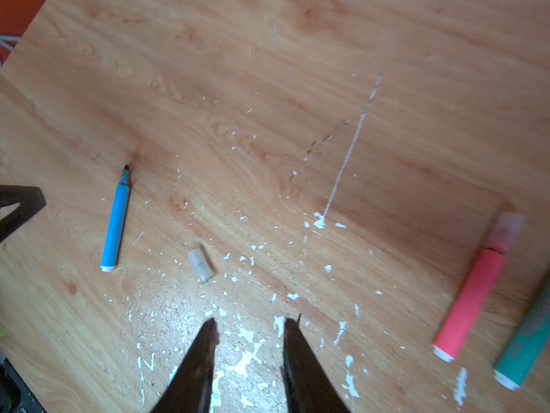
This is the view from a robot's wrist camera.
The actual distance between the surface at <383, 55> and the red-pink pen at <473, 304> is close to 0.251m.
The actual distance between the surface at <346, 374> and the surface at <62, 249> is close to 0.362m.
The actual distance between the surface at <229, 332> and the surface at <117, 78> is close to 0.355m.
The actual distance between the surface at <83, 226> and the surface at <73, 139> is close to 0.123m.
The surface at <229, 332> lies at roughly 0.245m from the camera.
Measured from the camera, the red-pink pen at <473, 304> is 0.223m away.
